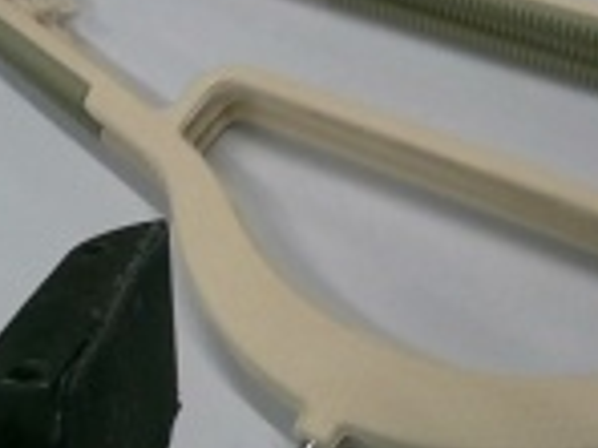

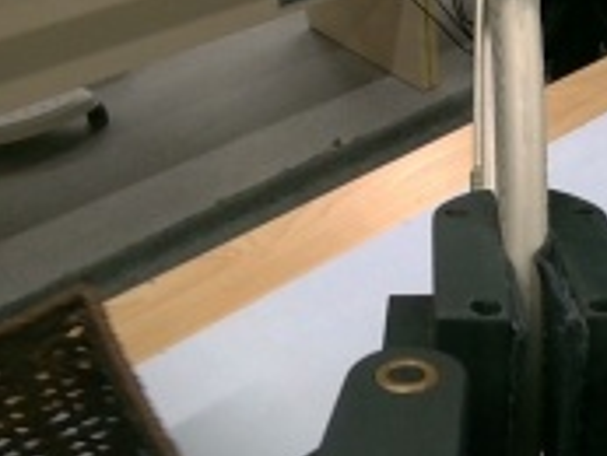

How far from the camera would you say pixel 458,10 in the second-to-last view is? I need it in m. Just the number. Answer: 0.242
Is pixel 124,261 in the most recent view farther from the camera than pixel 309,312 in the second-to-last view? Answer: Yes.
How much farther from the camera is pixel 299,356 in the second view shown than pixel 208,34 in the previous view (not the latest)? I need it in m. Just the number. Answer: 0.234
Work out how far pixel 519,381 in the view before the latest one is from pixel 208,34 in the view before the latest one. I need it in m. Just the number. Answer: 0.141
